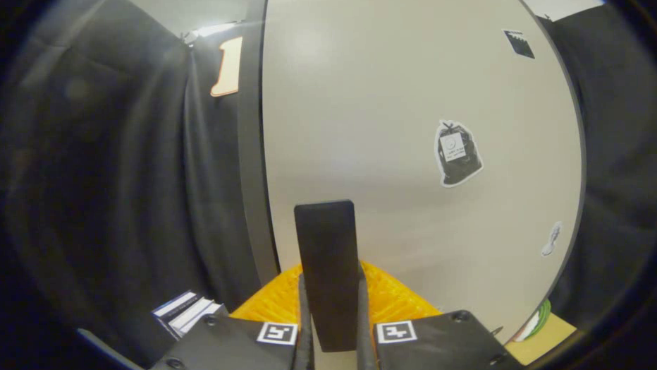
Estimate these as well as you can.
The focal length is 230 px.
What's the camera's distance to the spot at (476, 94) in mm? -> ~131 mm
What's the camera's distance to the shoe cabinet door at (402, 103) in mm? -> ~134 mm
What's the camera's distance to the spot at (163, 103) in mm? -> ~550 mm
